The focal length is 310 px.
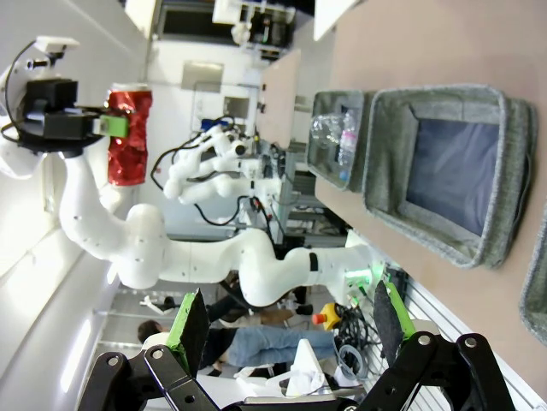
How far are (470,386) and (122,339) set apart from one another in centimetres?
389.2

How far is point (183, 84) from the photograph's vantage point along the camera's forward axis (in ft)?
17.459

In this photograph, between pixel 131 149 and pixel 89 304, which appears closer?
pixel 131 149

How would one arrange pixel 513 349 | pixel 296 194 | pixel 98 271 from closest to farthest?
pixel 513 349 → pixel 296 194 → pixel 98 271

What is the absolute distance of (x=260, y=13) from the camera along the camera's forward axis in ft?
14.771

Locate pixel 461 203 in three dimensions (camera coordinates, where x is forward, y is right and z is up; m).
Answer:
(0.412, 0.285, 0.014)

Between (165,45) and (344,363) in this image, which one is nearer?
(344,363)

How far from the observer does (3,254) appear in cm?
153.7

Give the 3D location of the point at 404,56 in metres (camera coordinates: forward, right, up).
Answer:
(0.546, 0.272, 0.318)

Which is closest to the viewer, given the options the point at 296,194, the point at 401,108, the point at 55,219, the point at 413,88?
the point at 413,88

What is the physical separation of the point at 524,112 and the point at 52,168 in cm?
296.8

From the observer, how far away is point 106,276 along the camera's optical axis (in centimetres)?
362.3

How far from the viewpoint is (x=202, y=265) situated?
81.4 cm

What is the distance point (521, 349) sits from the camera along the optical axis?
0.891 feet

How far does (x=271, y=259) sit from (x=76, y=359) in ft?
9.484

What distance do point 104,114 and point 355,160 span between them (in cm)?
47.2

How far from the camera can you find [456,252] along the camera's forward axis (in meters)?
0.348

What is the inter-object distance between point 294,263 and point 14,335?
211.4 centimetres

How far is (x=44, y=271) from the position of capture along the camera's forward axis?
207.4 cm

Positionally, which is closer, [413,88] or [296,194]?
[413,88]

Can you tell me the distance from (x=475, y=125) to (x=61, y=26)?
3.099 meters

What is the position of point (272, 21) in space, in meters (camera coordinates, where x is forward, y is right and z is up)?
(4.551, 0.011, 3.175)

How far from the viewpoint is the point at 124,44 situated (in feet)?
12.440
